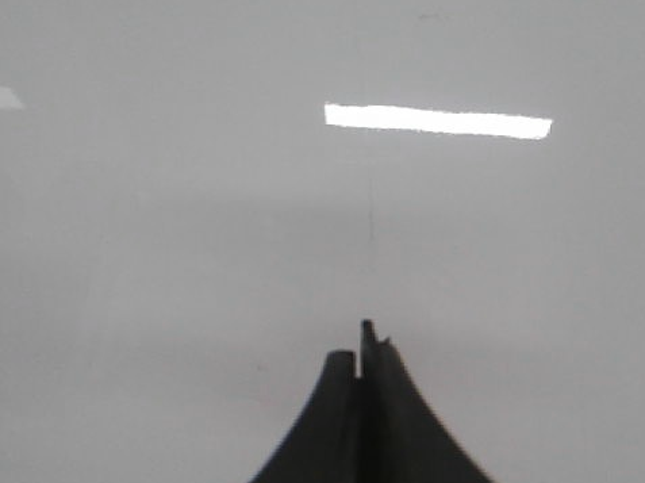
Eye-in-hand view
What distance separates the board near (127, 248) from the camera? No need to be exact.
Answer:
32 cm
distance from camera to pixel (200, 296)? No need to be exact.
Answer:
32 cm
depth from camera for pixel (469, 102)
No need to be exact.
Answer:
30 cm
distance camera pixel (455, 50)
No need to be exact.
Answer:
29 cm
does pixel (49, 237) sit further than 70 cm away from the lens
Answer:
no
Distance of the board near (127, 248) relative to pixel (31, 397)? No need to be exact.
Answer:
9 cm
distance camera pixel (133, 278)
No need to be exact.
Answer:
32 cm
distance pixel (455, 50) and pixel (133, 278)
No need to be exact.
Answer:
18 cm
